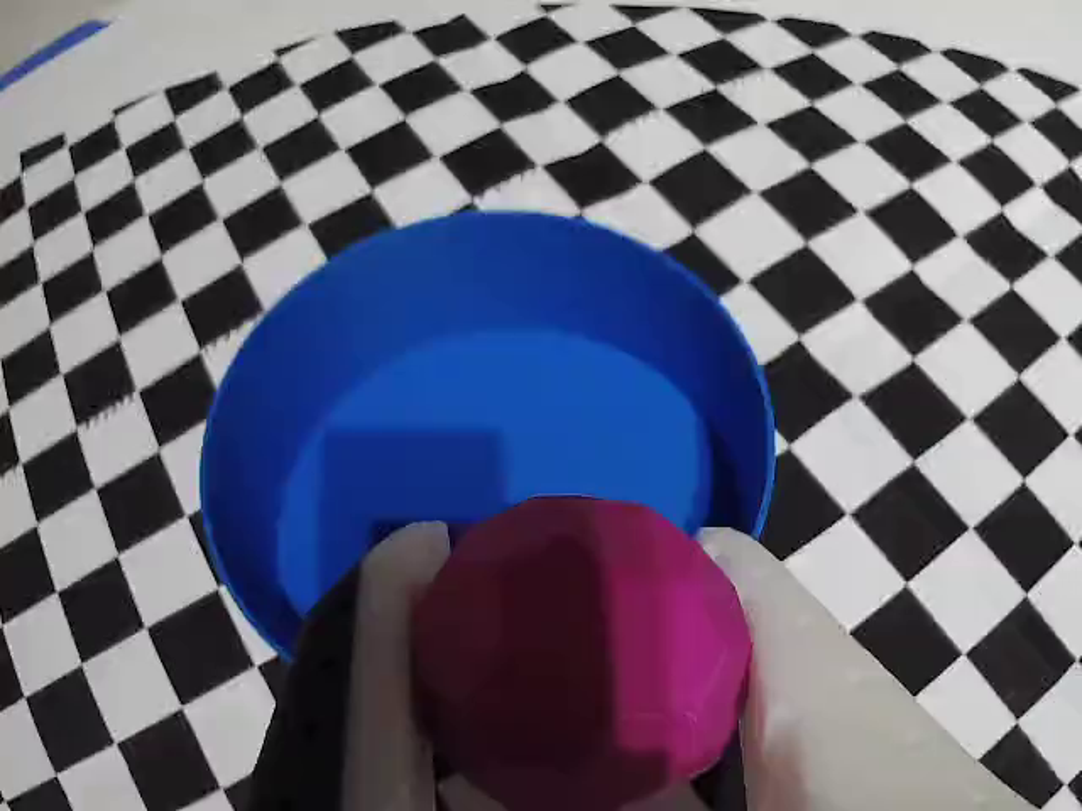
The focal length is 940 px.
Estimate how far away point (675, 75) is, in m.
0.269
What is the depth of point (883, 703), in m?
0.079
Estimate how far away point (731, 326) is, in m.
0.172
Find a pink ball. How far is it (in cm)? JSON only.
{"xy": [584, 641], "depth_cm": 8.5}
